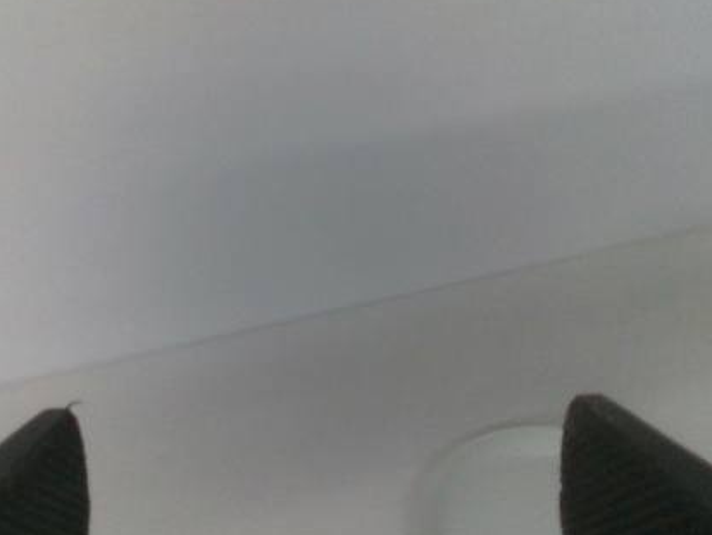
Please verify whether the lens is less than 330 millimeters from the point at (223, 252). Format: JSON
Answer: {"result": false}
Determine the distance from the point at (333, 232) to the point at (273, 434). Use millimeters. No need to be exact. Format: JSON
Answer: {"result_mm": 186}
Which has the larger depth value, the point at (599, 523) or the point at (64, 223)? Format: JSON
Answer: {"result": "point at (64, 223)"}
